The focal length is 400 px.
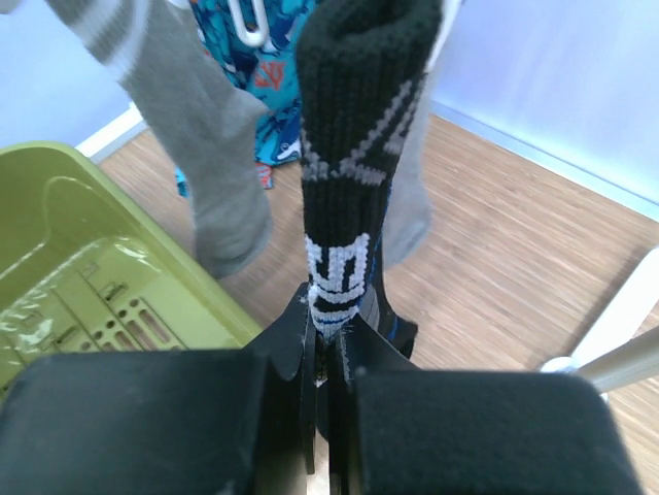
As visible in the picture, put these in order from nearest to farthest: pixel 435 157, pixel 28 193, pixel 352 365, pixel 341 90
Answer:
pixel 341 90 < pixel 352 365 < pixel 28 193 < pixel 435 157

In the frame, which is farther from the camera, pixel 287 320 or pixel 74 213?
pixel 74 213

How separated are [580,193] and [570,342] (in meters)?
0.184

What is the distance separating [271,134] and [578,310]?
404 mm

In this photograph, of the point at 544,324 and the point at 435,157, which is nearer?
the point at 544,324

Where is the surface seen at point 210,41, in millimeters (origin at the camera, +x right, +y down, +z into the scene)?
(-110, -186, 364)

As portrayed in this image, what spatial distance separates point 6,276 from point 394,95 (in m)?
0.522

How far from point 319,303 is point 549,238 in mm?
441

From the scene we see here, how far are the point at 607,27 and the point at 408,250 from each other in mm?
283

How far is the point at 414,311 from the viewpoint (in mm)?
425

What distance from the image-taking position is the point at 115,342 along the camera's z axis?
420 millimetres

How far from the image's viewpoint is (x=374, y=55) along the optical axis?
0.134 ft

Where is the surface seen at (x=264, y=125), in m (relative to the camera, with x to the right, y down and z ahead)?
(-0.085, -0.155, 0.513)

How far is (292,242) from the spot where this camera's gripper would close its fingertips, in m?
0.332

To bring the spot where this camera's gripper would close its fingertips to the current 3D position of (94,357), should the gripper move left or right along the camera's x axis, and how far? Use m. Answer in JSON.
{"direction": "left", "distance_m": 0.018}

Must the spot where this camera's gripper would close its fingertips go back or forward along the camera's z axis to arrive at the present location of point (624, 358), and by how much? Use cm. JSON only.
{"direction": "forward", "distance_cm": 10.4}

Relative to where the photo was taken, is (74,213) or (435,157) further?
(435,157)

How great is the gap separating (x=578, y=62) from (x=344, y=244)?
0.471 meters

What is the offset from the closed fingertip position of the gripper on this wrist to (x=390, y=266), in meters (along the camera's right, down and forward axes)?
(0.070, 0.004, 0.303)

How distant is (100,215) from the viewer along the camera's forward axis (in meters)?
0.438

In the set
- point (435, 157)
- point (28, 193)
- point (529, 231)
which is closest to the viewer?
point (28, 193)

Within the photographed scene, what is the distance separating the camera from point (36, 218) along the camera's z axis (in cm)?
41.3

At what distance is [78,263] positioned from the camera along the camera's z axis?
18.27 inches

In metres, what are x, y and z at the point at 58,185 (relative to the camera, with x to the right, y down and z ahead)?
(-0.270, -0.061, 0.395)

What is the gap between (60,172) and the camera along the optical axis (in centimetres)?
38.2

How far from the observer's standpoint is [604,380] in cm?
3.2

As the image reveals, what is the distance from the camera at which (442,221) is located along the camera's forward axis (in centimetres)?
47.2
